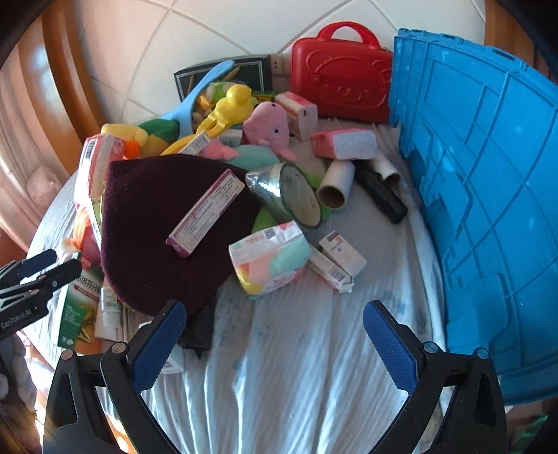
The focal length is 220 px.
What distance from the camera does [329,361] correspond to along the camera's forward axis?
0.206 meters

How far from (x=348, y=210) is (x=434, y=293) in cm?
18.4

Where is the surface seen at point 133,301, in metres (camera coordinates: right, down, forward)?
(-0.145, 0.064, 0.180)

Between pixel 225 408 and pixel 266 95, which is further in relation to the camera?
pixel 266 95

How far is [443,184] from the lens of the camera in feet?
0.602

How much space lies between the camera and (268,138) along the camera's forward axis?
12.79 inches

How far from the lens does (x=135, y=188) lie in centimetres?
18.9

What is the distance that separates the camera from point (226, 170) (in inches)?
8.93

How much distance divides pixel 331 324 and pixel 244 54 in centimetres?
74.0

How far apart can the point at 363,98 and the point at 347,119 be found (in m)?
0.081

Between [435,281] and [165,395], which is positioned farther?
[435,281]

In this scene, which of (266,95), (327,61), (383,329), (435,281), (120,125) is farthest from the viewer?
(266,95)

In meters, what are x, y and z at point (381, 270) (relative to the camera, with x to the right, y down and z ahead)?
(0.145, 0.043, 0.265)

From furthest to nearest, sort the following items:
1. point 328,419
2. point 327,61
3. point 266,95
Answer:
point 266,95 > point 327,61 > point 328,419

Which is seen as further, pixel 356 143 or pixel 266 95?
pixel 266 95

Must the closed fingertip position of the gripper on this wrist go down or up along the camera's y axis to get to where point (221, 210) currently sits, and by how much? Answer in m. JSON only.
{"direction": "up", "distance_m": 0.066}

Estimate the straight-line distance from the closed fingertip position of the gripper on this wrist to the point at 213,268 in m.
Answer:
0.112

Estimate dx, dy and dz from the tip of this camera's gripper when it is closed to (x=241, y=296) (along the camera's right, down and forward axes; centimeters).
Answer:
(-4.2, 3.5, 12.7)

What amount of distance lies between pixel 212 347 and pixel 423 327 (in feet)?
0.856

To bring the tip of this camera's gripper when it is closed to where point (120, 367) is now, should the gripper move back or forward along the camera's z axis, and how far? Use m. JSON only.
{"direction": "back", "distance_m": 0.078}

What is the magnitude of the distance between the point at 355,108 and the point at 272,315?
52.9 centimetres

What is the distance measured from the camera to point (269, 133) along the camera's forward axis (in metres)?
0.323

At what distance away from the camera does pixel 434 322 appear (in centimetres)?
20.4

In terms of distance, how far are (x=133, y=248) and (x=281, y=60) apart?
0.655 metres

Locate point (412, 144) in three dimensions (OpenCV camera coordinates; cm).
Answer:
(21.8, -14.8, 26.5)

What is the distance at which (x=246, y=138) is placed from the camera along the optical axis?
31.7 centimetres

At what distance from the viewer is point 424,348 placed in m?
0.062
